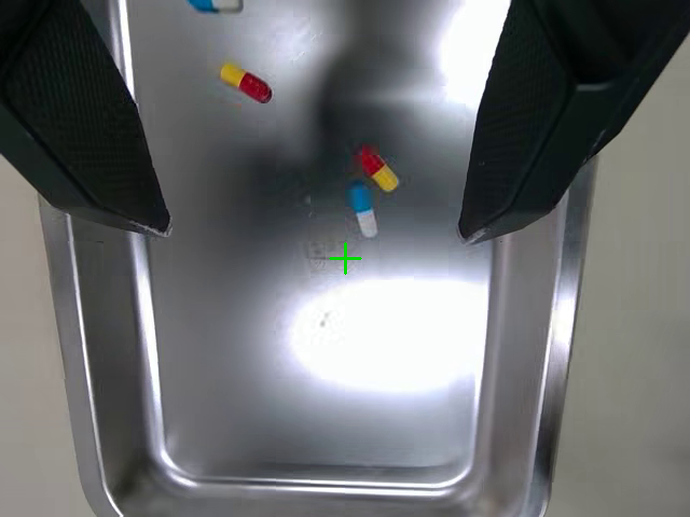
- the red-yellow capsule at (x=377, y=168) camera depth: 17.7 centimetres
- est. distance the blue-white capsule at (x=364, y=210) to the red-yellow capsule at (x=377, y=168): 1.9 centimetres
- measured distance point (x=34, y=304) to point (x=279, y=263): 11.7 centimetres
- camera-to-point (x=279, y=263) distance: 18.8 centimetres
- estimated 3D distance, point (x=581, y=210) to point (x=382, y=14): 10.8 centimetres
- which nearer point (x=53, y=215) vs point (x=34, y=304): point (x=53, y=215)
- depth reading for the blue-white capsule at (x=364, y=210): 18.1 centimetres
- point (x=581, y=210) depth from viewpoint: 15.4 centimetres
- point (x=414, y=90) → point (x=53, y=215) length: 15.4 centimetres
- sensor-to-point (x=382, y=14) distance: 16.6 centimetres
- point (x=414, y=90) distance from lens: 17.1 centimetres
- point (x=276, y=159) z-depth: 17.8 centimetres
